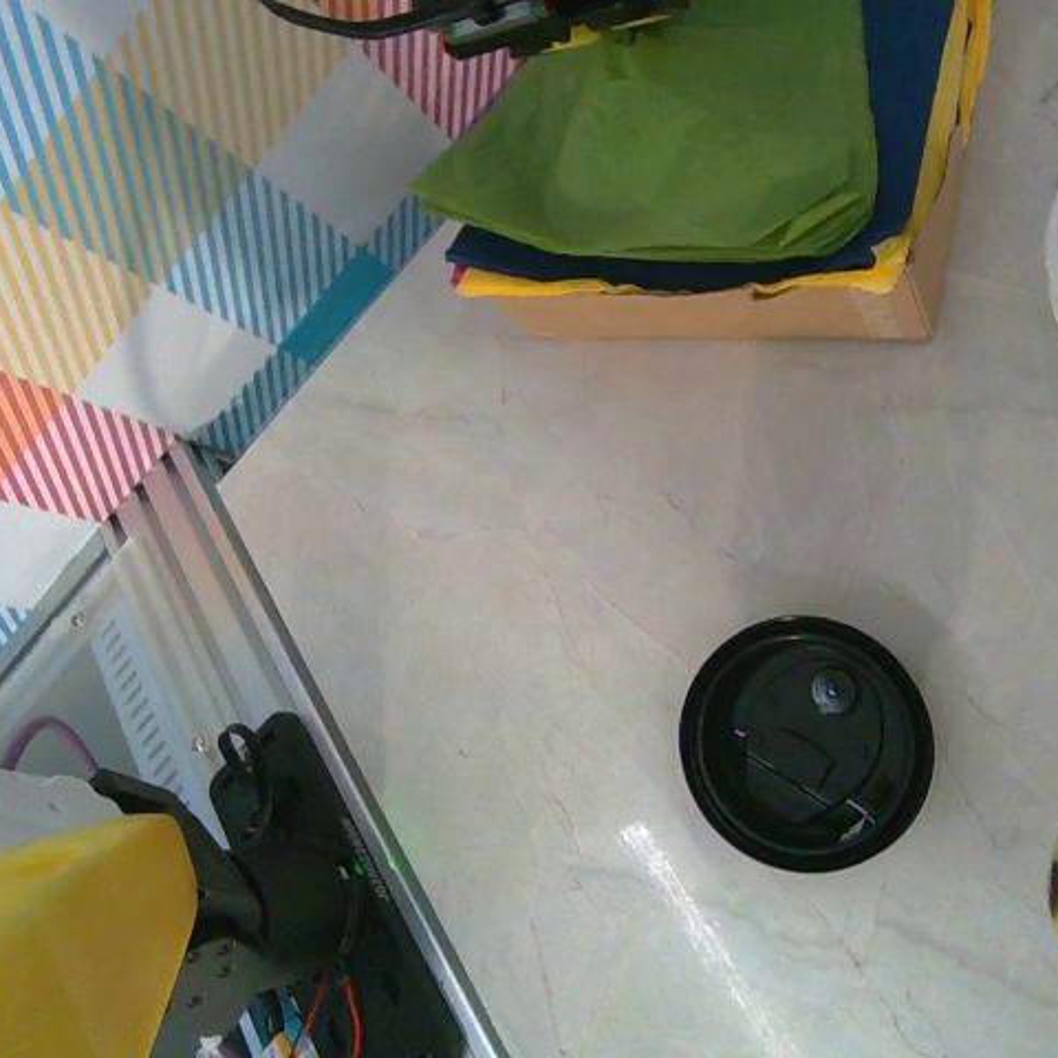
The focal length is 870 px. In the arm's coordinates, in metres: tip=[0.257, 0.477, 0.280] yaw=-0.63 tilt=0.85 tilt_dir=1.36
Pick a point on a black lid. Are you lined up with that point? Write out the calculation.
Black lid: at (803, 732)
Spot straight below the gripper: (907, 815)
Error right in the image ≈ -0.037 m
Error up in the image ≈ 0.030 m
Image right, in the arm's axes = (cos(yaw), sin(yaw)) = (cos(-0.63), sin(-0.63)) = (0.808, -0.589)
Image up, in the arm's axes = (-sin(yaw), cos(yaw)) = (0.589, 0.808)
Move = error right × image right + error up × image up = -0.037 × (0.808, -0.589) + 0.030 × (0.589, 0.808) = (-0.012, 0.046) m
Target = tip + move = (0.257, 0.477) + (-0.012, 0.046) = (0.245, 0.523) m
Distance to move = √((-0.012)² + 0.046²) = 0.048 m
Lined up (within 0.02 m)? 0.048 ≥ 0.02, so no
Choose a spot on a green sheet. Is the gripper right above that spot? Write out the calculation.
Green sheet: at (706, 133)
Spot straight below the gripper: (907, 815)
Error right in the image ≈ -0.046 m
Error up in the image ≈ 0.272 m
Image right, in the arm's axes = (cos(yaw), sin(yaw)) = (cos(-0.63), sin(-0.63)) = (0.808, -0.589)
Image up, in the arm's axes = (-sin(yaw), cos(yaw)) = (0.589, 0.808)
Move = error right × image right + error up × image up = -0.046 × (0.808, -0.589) + 0.272 × (0.589, 0.808) = (0.123, 0.247) m
Target = tip + move = (0.257, 0.477) + (0.123, 0.247) = (0.380, 0.724) m
Distance to move = √(0.123² + 0.247²) = 0.276 m
Lined up (within 0.02 m)? 0.276 ≥ 0.02, so no
